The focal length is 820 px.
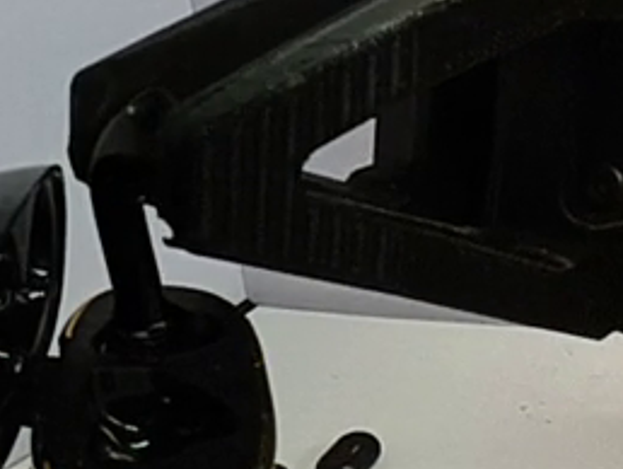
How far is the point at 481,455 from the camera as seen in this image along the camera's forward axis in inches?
26.26

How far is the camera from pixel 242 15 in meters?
0.109

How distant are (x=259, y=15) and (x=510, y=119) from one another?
0.129ft

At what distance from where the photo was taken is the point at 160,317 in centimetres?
9.2

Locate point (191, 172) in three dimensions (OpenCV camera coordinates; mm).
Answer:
(-13, -7, 90)

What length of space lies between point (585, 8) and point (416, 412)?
2.233ft

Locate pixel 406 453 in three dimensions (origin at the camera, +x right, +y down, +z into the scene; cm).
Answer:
(8.5, 18.7, 69.2)

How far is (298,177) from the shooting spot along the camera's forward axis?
96mm

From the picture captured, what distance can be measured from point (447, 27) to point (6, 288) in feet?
0.197

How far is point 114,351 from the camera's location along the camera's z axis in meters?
0.087

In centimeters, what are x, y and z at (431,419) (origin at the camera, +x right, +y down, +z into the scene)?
(11.1, 16.8, 73.6)

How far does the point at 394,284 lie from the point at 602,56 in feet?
0.143

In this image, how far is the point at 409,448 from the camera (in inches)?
27.42

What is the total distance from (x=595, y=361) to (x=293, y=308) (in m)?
0.429

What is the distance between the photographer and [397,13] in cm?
9.7

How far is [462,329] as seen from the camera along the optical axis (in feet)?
2.959

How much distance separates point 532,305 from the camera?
11.8 centimetres
